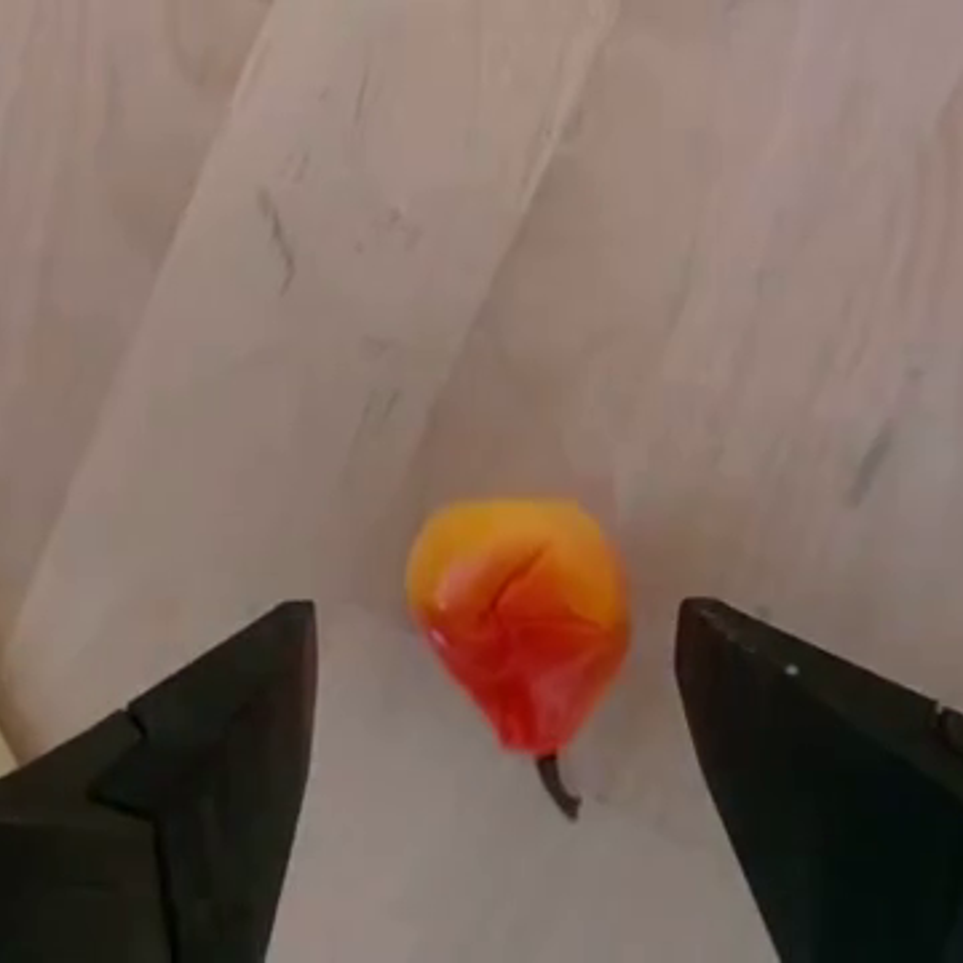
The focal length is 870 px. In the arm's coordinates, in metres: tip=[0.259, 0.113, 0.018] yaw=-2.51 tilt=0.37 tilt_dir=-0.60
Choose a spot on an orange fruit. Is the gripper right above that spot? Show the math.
Orange fruit: at (520, 613)
Where the gripper would land: (494, 636)
Gap right in the image ≈ 0.003 m
Gap up in the image ≈ 0.004 m
Image right, in the arm's axes = (cos(yaw), sin(yaw)) = (cos(-2.51), sin(-2.51)) = (-0.807, -0.590)
Image up, in the arm's axes = (-sin(yaw), cos(yaw)) = (0.590, -0.807)
Move = gap right × image right + gap up × image up = 0.003 × (-0.807, -0.590) + 0.004 × (0.590, -0.807) = (0.000, -0.005) m
Goal = tip + move = (0.259, 0.113) + (0.000, -0.005) = (0.259, 0.108) m
Distance to move = √(0.000² + (-0.005)²) = 0.005 m
Lined up (within 0.02 m)? 0.005 < 0.02, so yes
